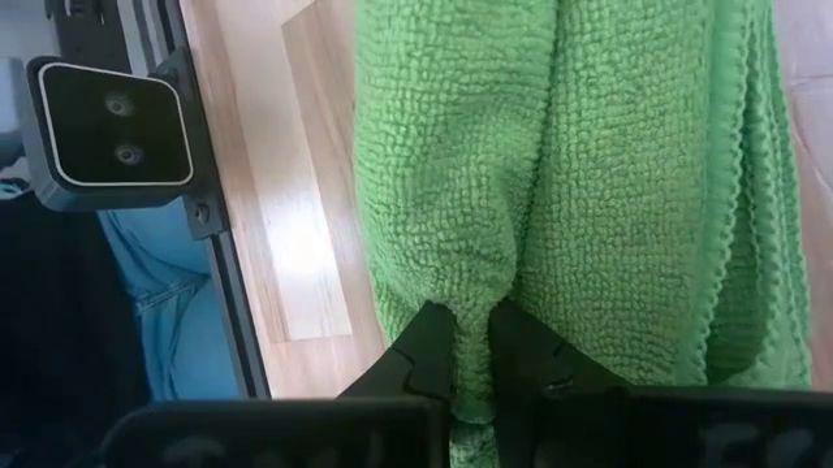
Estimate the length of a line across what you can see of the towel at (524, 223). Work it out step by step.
True span ≈ 9.3 cm
Edge pixels: (362, 240), (796, 196)
Apparent span = √((796 − 362)² + (240 − 196)²) = 436 px
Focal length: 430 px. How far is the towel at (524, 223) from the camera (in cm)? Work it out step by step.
Depth = focal length × true span / apparent span = 430 × 9.3 / 436 = 9.2 cm
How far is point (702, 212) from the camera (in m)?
0.091
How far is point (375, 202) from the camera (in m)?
0.101
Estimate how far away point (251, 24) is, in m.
0.161
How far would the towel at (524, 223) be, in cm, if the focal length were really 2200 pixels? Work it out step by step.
Depth = focal length × true span / apparent span = 2200 × 9.3 / 436 = 46.9 cm
